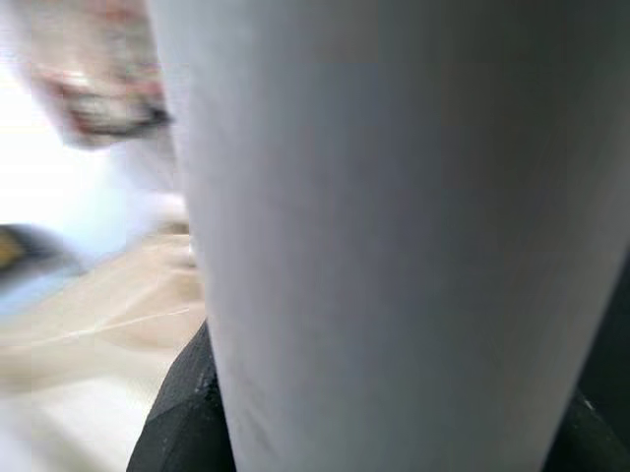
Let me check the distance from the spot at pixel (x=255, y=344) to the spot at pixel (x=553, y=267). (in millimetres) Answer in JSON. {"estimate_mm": 43}
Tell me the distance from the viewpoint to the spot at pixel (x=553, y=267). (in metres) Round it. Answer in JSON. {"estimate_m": 0.05}
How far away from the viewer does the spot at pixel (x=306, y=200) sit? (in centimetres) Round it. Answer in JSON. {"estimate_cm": 5}
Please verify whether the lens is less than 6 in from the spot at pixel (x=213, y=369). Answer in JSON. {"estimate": true}
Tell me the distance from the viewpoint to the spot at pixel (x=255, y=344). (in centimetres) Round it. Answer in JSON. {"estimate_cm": 6}
